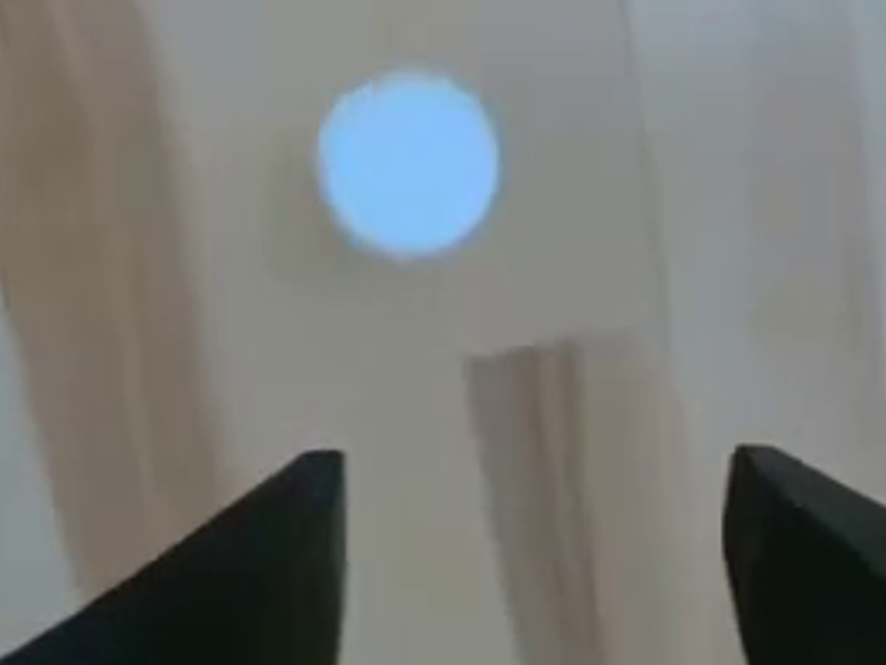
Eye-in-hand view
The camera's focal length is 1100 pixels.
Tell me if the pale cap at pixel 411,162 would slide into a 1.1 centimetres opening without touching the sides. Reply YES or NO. NO
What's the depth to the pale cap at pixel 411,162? 15.6 centimetres
